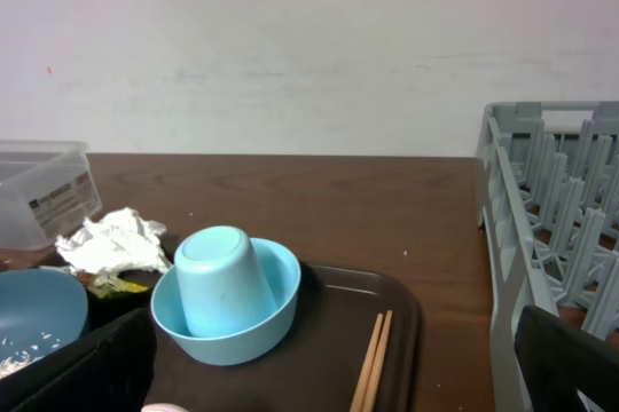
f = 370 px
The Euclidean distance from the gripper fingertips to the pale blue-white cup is 18.8 centimeters.
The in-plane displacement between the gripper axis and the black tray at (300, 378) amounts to 2.0 centimeters left and 16.0 centimeters down.
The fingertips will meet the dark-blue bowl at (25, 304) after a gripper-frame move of 28.3 centimeters left, 15.8 centimeters down and 20.1 centimeters forward.
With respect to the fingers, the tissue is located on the left.
